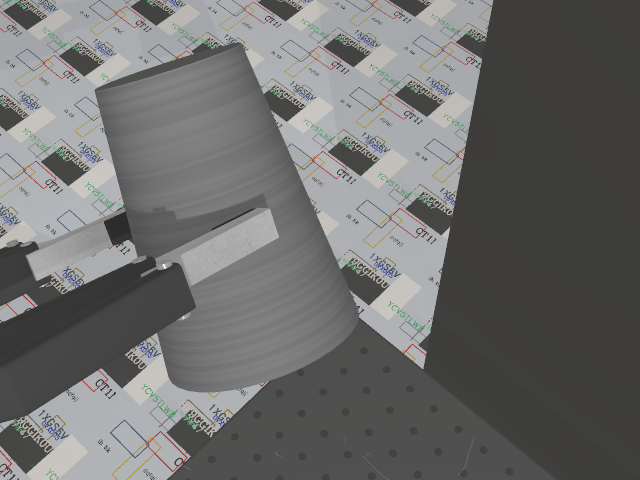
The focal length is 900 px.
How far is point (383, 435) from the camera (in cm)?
54.7
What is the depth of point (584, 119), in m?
0.515
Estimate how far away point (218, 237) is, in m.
0.283
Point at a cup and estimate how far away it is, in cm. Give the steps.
Position in the image: (204, 177)
Edges: (135, 249), (306, 192)
Size in the image = √((306 - 135)² + (249 - 192)²) = 180 px
True size ≈ 6.5 cm
Depth = focal length × true size / size in the image = 900 × 6.5 / 180 = 32.5 cm
